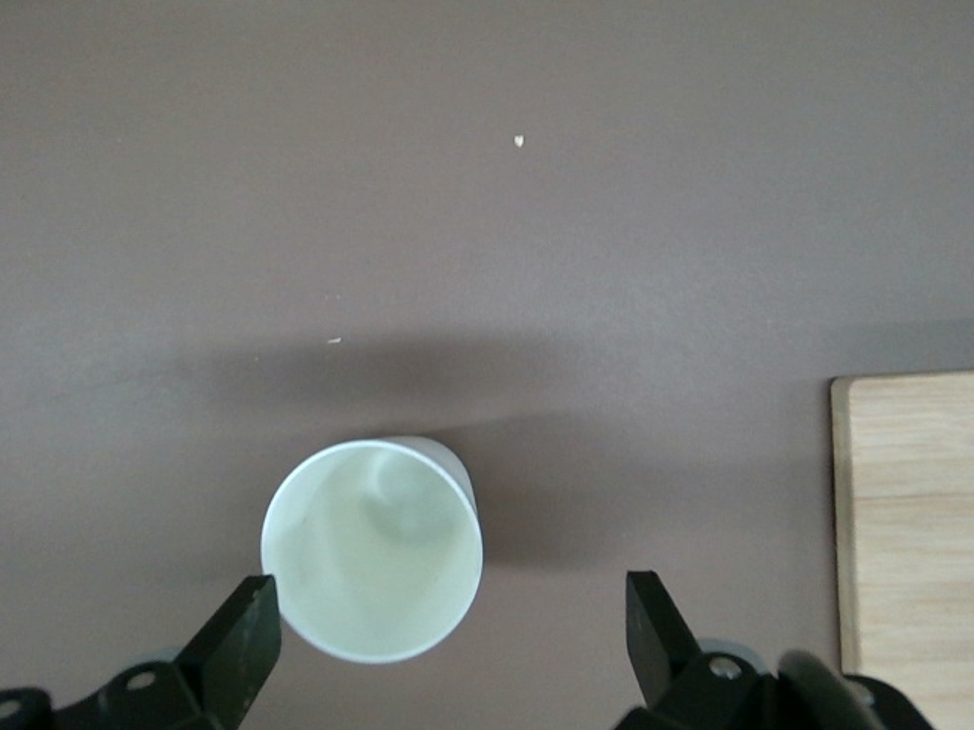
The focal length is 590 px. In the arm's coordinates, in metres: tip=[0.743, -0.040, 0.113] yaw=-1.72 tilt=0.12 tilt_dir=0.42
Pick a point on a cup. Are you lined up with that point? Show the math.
Cup: at (375, 546)
Going straight down, the gripper lands at: (481, 490)
Gap right in the image: about -0.046 m
Gap up in the image: about -0.021 m
Image right, in the arm's axes = (cos(yaw), sin(yaw)) = (cos(-1.72), sin(-1.72)) = (-0.149, -0.989)
Image up, in the arm's axes = (-sin(yaw), cos(yaw)) = (0.989, -0.149)
Move = gap right * image right + gap up * image up = -0.046 * (-0.149, -0.989) + (-0.021) * (0.989, -0.149) = (-0.014, 0.049) m
Goal = tip + move = (0.743, -0.040) + (-0.014, 0.049) = (0.729, 0.009) m
Distance to move = sqrt((-0.014)^2 + 0.049^2) = 0.051 m
Lined up (within 0.02 m)? 0.051 >= 0.02, so no
